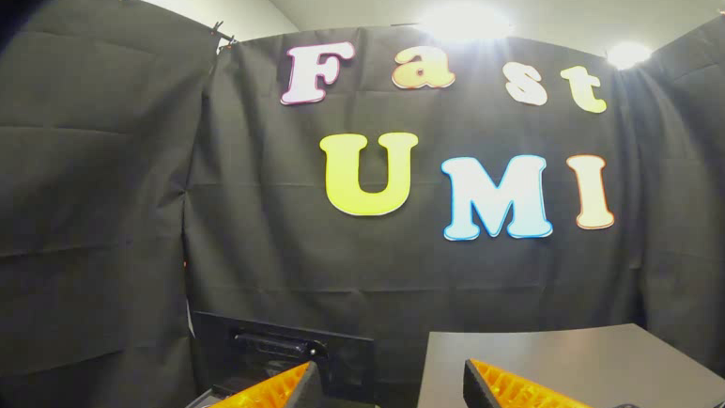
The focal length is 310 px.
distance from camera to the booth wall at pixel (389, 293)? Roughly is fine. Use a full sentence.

Looking through the camera, the booth wall at pixel (389, 293) is about 936 mm away.

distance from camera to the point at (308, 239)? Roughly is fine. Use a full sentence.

Looking through the camera, the point at (308, 239) is about 976 mm away.

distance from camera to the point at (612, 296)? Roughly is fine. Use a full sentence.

Looking through the camera, the point at (612, 296) is about 773 mm away.

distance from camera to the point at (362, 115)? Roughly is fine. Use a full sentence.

Looking through the camera, the point at (362, 115) is about 1067 mm away.

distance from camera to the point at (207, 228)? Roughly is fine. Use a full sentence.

Looking through the camera, the point at (207, 228) is about 928 mm away.

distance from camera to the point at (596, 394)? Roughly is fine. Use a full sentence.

Looking through the camera, the point at (596, 394) is about 172 mm away.

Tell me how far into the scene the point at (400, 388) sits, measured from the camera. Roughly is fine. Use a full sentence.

The image puts the point at (400, 388) at a depth of 866 mm.

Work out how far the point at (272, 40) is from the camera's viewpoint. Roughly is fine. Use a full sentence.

The z-distance from the camera to the point at (272, 40) is 1140 mm.

